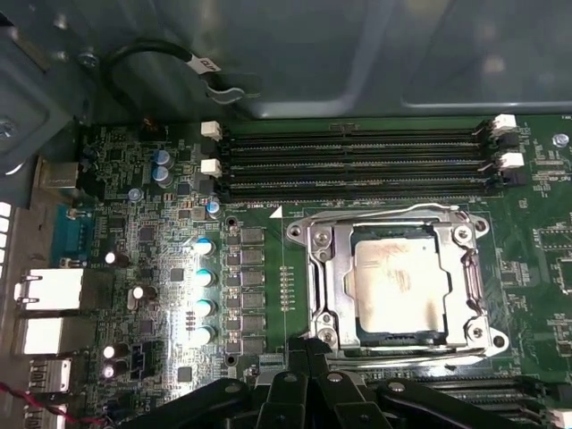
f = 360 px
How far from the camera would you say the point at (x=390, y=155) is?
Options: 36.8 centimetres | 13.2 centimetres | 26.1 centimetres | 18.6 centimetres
18.6 centimetres
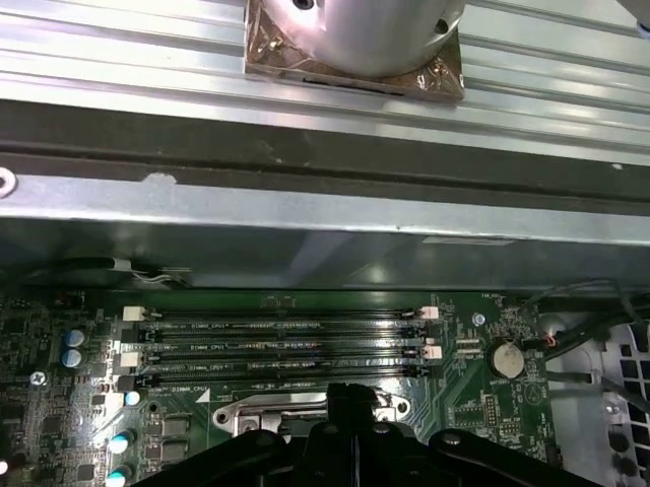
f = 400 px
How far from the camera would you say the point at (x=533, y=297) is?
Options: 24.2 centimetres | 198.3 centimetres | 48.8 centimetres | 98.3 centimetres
24.2 centimetres
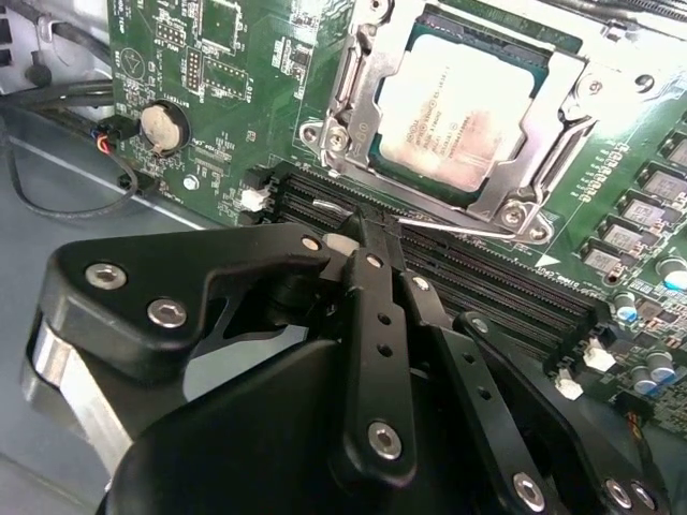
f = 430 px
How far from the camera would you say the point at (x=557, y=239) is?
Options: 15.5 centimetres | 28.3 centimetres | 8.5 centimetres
15.5 centimetres
